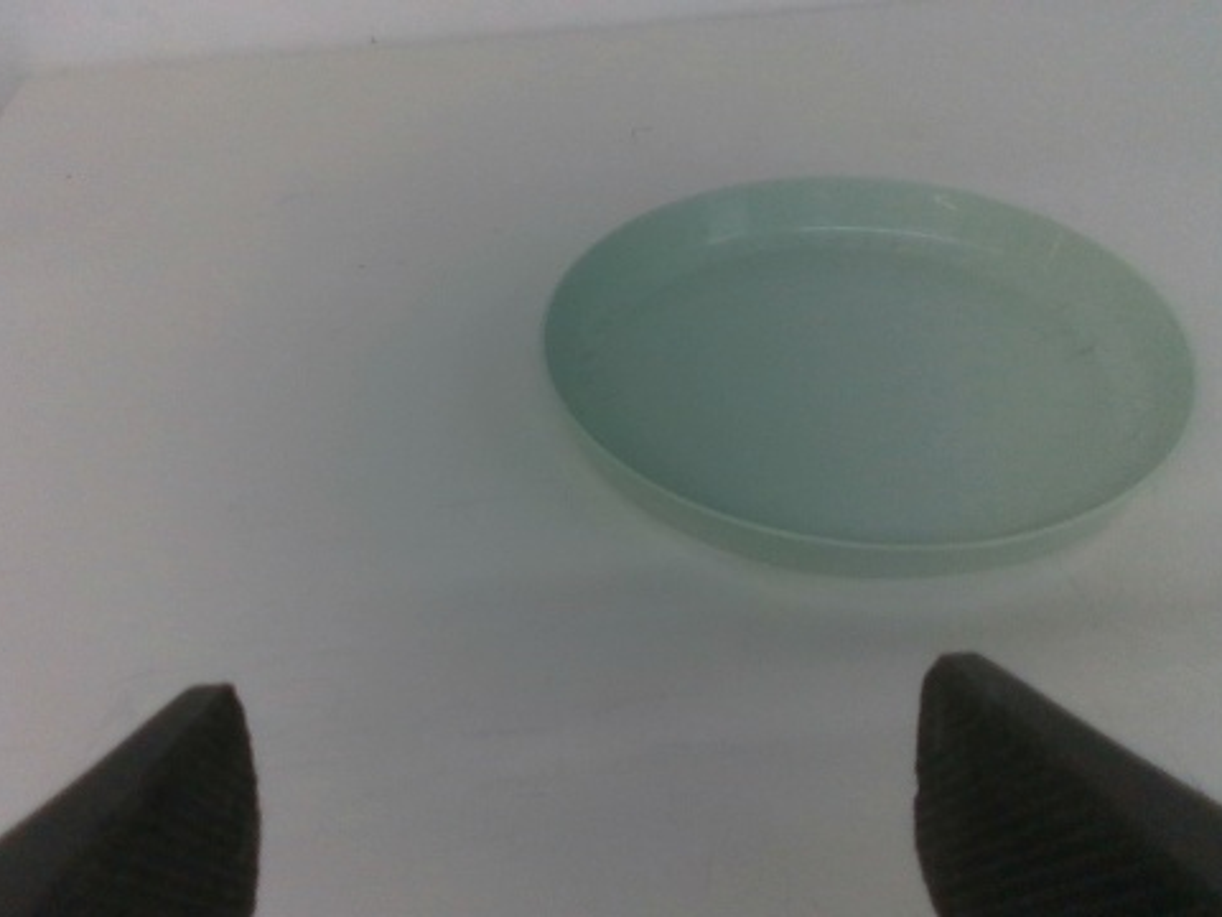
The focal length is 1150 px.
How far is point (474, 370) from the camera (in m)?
0.376
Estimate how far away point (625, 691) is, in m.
0.276
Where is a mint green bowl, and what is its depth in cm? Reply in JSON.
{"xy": [874, 373], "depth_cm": 35.9}
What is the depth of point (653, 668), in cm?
28.1
